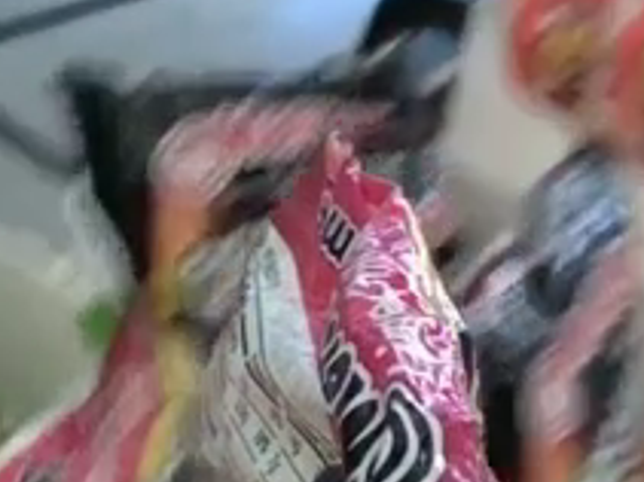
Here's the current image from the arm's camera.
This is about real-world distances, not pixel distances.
line length the spot at pixel x=138, y=324 to the spot at pixel x=74, y=330: 55 mm
the spot at pixel x=141, y=25 z-depth: 2400 mm
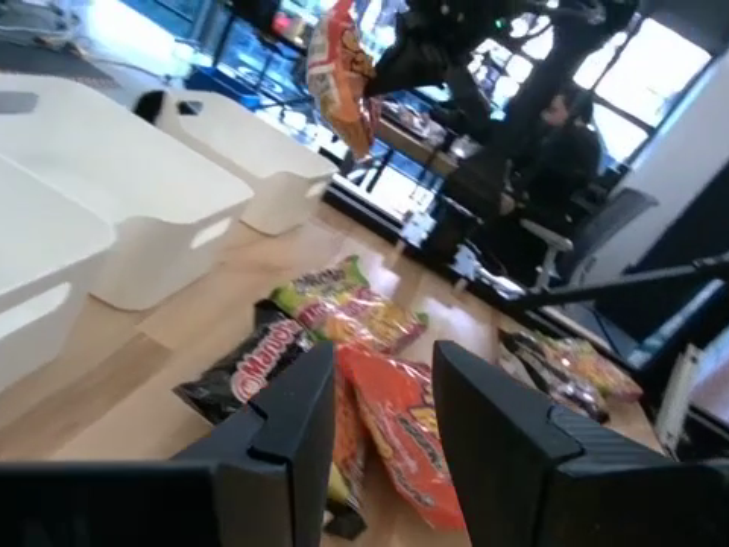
line length the spot at pixel x=123, y=85 to the spot at pixel x=465, y=379: 4421 mm
the spot at pixel x=122, y=442 z-depth: 249 mm
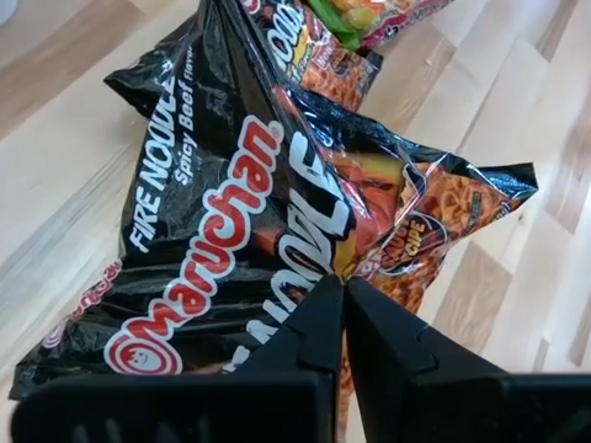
line length the spot at pixel x=571, y=57 to the spot at pixel x=518, y=363: 328 mm
the spot at pixel x=560, y=265 z-depth: 324 mm
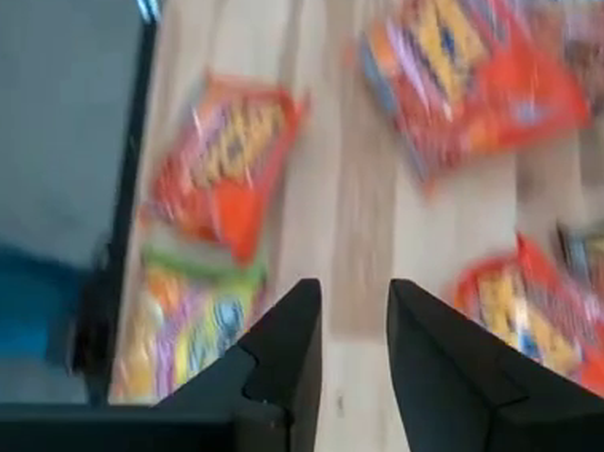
line length the spot at pixel x=231, y=258 to the spot at pixel x=346, y=35: 214 mm
the spot at pixel x=396, y=75 z-depth: 372 mm
